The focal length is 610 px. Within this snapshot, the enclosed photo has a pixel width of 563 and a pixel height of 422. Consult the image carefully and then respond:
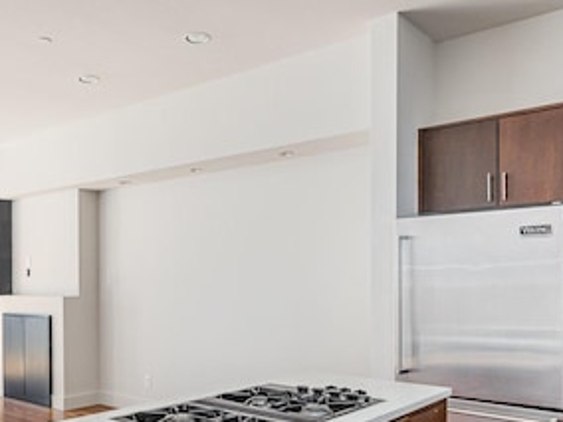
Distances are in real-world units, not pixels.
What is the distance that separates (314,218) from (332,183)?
1.06 feet

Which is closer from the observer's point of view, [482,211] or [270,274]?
[482,211]

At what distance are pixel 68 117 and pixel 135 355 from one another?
2.57 m

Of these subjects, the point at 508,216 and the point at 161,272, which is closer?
the point at 508,216

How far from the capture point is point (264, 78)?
4.89 m

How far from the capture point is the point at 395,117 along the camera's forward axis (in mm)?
3964

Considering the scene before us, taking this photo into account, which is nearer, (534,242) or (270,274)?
(534,242)

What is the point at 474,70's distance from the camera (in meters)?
4.36

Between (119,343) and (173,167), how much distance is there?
87.1 inches

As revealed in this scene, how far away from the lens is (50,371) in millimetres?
6321

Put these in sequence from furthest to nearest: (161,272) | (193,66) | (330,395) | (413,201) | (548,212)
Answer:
(161,272) → (193,66) → (413,201) → (548,212) → (330,395)

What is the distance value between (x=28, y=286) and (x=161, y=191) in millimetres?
2366

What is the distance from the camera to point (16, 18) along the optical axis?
3.86m

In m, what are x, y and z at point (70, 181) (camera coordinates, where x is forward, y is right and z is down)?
(6.38, -2.27, -0.31)

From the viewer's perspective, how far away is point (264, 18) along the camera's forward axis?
403cm

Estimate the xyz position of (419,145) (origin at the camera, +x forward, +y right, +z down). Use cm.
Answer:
(408, 86, -40)

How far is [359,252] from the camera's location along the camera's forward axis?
15.7 ft

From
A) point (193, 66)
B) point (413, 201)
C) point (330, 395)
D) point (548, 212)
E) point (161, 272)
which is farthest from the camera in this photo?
point (161, 272)

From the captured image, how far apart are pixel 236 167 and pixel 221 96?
0.69 m

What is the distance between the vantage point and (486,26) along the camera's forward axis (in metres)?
4.30

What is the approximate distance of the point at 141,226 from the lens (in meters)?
6.34

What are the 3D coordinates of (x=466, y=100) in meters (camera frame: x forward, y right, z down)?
(4.36, 1.22, -0.72)

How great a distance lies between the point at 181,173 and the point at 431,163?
2.54m
